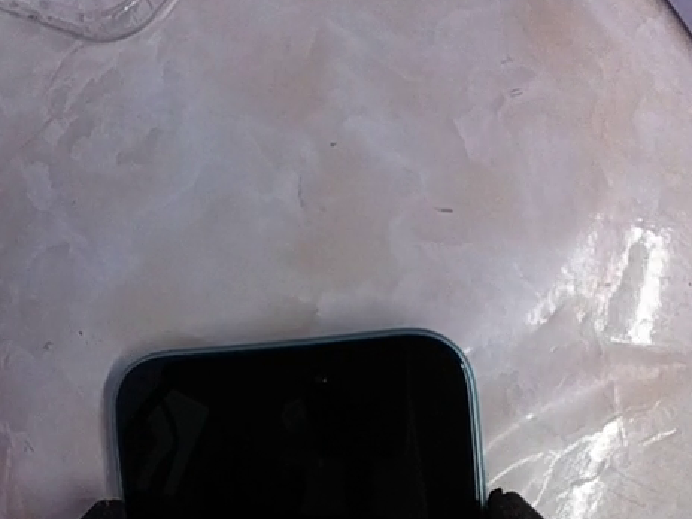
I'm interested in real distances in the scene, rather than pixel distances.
Q: Any idea how far the spot at [140, 428] is from the spot at [151, 96]?
A: It's about 7.7 centimeters.
Q: From where this photo was taken, how far away is the spot at [151, 96]?
A: Its depth is about 11.7 centimeters.
Q: Could you check if the spot at [648, 509] is closer to the camera than 7.3 centimeters? Return a boolean.
A: false
Q: Estimate how far the spot at [607, 373] lies from the spot at [325, 93] in the physical scene.
A: Somewhere around 9.1 centimeters.
Q: i need the depth for the spot at [143, 190]
A: Looks like 11.2 centimeters.
Q: distance from the spot at [143, 190] to the spot at [648, 509]?
A: Approximately 13.9 centimeters.
Q: Depth estimate for the spot at [607, 373], please.
A: About 10.8 centimeters.
